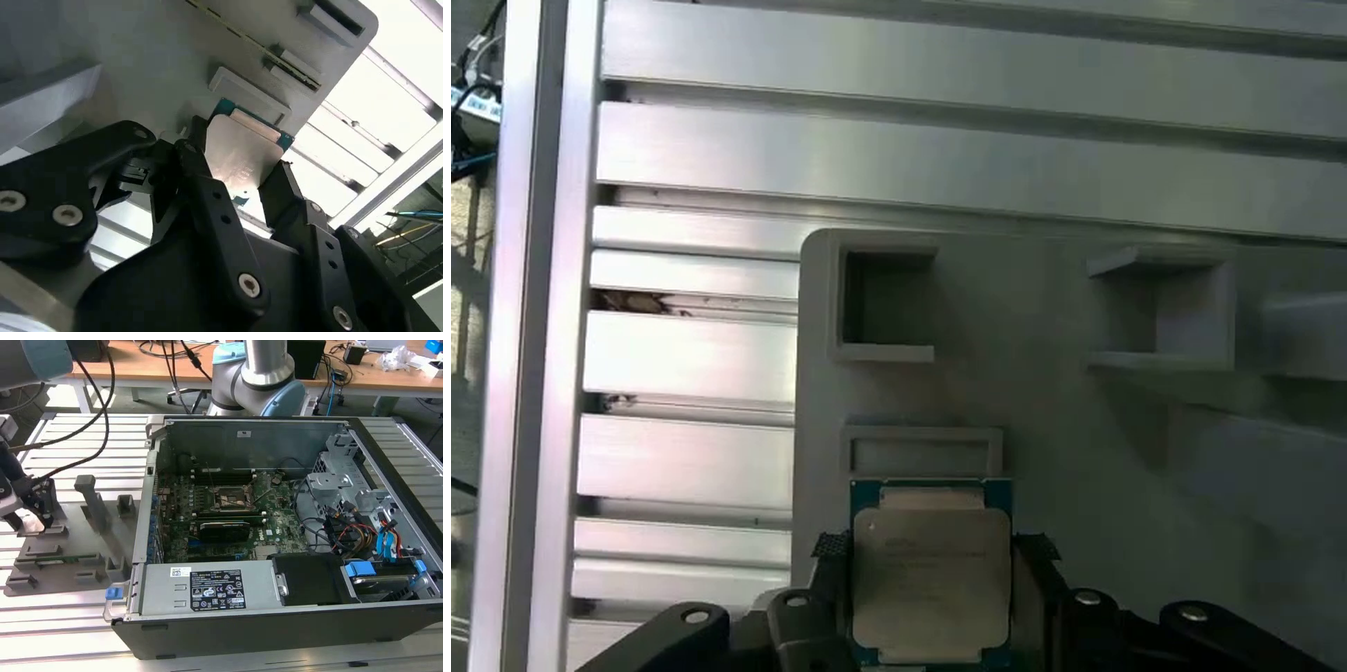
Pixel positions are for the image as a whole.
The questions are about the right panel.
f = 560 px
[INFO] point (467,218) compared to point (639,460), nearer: Point (639,460).
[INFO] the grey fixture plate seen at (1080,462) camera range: 20.9 centimeters.
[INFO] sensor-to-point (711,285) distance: 21.2 centimeters.
